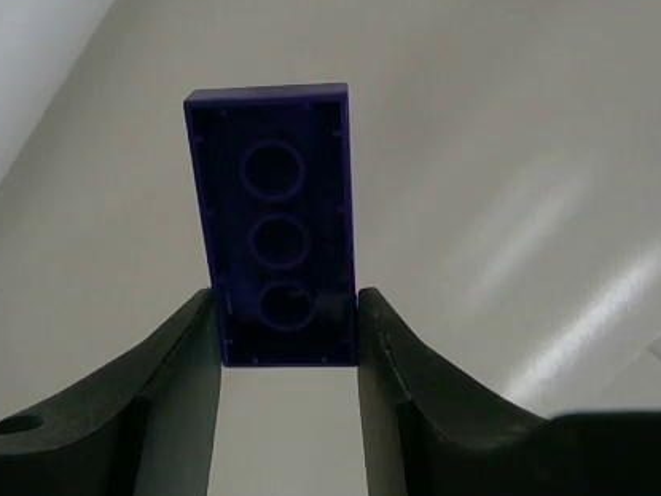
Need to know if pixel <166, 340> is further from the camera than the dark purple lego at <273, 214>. no
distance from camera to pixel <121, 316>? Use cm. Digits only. 62.2
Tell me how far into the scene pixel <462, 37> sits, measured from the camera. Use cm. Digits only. 49.8
